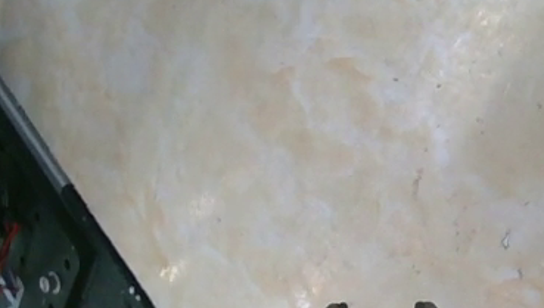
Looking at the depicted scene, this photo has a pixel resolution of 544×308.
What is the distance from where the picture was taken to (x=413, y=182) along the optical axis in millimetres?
224

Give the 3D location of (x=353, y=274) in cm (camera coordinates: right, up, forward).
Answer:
(3.2, -4.8, 24.8)

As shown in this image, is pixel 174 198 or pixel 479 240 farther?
pixel 174 198

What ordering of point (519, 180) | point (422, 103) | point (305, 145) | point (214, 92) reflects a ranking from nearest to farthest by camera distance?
point (519, 180) → point (422, 103) → point (305, 145) → point (214, 92)

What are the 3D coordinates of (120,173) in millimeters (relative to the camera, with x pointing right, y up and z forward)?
(-79, -11, 363)

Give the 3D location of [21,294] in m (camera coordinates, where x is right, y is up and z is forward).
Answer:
(-0.162, -0.094, 0.450)

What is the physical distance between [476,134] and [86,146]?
24.7cm

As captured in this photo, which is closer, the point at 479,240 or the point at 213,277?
the point at 479,240

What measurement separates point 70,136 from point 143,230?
0.082 m

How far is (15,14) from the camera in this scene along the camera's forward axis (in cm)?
42.9

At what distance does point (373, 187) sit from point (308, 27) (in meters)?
0.068

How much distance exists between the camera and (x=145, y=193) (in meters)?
0.348

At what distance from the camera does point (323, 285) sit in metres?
0.260

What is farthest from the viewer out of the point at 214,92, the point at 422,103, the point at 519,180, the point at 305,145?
the point at 214,92

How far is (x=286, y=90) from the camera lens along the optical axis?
10.50 inches

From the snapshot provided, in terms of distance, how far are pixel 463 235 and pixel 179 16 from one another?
0.173 m

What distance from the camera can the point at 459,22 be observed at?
0.206 metres

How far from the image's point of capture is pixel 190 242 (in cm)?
32.4

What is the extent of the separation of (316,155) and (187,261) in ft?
0.346

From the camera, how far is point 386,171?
0.232 metres

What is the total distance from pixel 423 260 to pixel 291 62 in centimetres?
9.6

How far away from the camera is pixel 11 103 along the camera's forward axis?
1.464 feet

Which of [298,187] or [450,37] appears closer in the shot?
[450,37]
